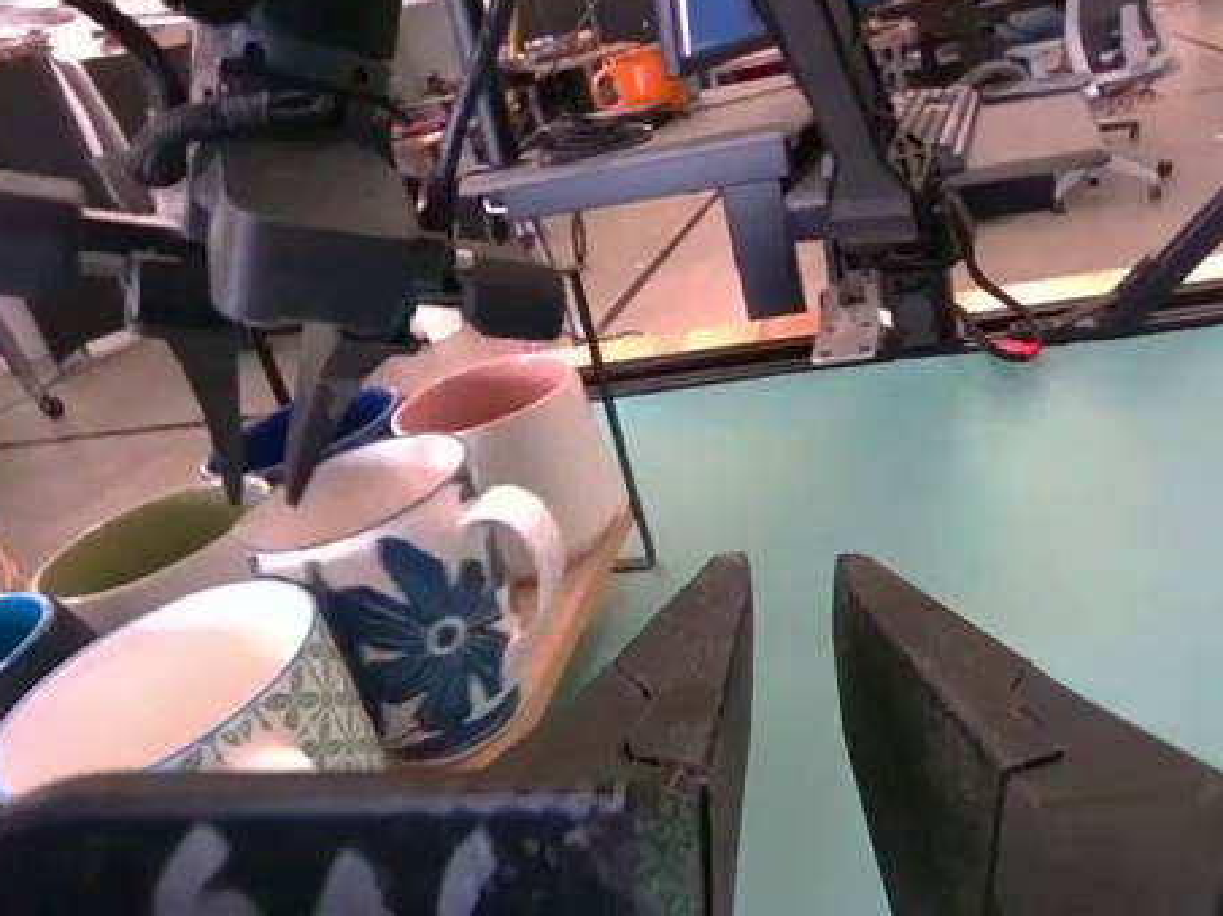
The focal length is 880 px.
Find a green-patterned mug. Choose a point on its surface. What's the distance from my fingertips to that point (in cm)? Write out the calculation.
Where the fingertips would meet: at (793, 591), depth ≈ 11.0 cm
Green-patterned mug: at (209, 690), depth ≈ 23.0 cm
Ahead = object depth - fingertip depth = 23.0 - 11.0 = 12.0 cm
Right of the fingertips ≈ -14.4 cm
Down from the fingertips ≈ 4.8 cm
Distance = √(ahead² + right² + down²) = √(12.0² + (-14.4)² + 4.8²) = 19.3 cm
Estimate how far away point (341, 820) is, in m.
0.04
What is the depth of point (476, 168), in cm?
121.7
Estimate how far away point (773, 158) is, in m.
1.05
